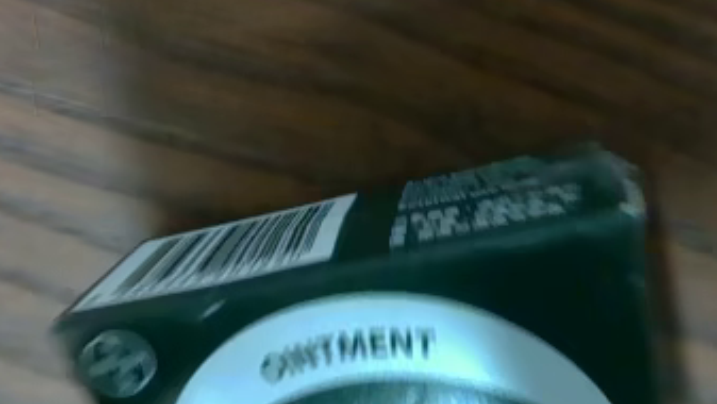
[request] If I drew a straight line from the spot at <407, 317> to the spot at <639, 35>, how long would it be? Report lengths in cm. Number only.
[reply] 4.5
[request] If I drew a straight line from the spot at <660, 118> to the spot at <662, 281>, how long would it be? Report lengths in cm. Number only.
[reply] 2.3
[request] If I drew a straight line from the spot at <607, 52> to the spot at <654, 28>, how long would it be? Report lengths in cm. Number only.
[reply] 0.6
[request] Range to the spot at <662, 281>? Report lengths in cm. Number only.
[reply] 9.1
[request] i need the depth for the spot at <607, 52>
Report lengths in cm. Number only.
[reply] 8.2
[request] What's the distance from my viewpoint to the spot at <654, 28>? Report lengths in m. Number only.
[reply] 0.080
